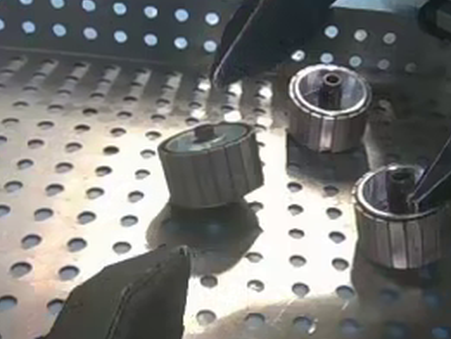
1. How wide does the metal roller at [209, 163] measure (inches)?
1.4 in
